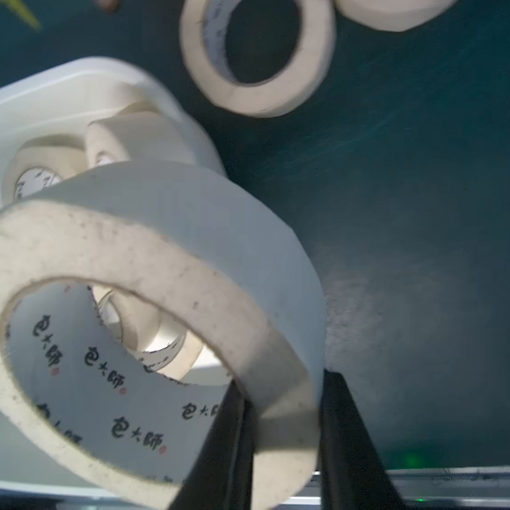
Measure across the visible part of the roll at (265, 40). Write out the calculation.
Physical size ≈ 12.1 cm
Opposite edges: (180, 40), (334, 40)
Apparent size = 334 − 180 = 154 px
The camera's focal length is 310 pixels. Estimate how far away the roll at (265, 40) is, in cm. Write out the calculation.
Distance = focal length × physical size / apparent size = 310 × 12.1 / 154 = 24.4 cm
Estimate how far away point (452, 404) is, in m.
0.275
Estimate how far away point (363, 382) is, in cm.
29.2
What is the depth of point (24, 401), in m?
0.101
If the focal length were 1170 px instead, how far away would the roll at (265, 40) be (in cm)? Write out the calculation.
Distance = focal length × physical size / apparent size = 1170 × 12.1 / 154 = 91.9 cm
